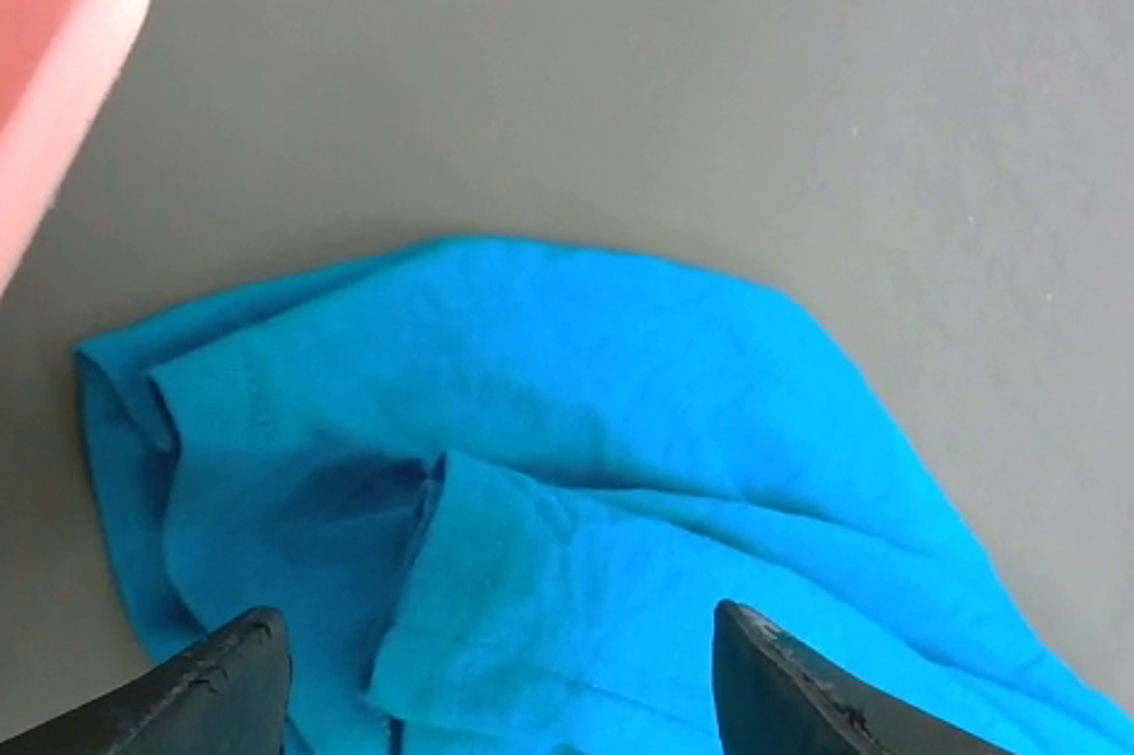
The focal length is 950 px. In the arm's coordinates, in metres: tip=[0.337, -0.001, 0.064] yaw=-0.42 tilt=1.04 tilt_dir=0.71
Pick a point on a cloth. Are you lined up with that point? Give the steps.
Cloth: at (495, 464)
Spot straight below the gripper: (426, 618)
Error right in the image ≈ 0.027 m
Error up in the image ≈ 0.028 m
Image right, in the arm's axes = (cos(yaw), sin(yaw)) = (cos(-0.42), sin(-0.42)) = (0.913, -0.408)
Image up, in the arm's axes = (-sin(yaw), cos(yaw)) = (0.408, 0.913)
Move = error right · image right + error up · image up = 0.027 · (0.913, -0.408) + 0.028 · (0.408, 0.913) = (0.036, 0.015) m
Target = tip + move = (0.337, -0.001) + (0.036, 0.015) = (0.373, 0.014) m
Length of the move = √(0.036² + 0.015²) = 0.039 m
Lined up (within 0.02 m)? 0.039 ≥ 0.02, so no
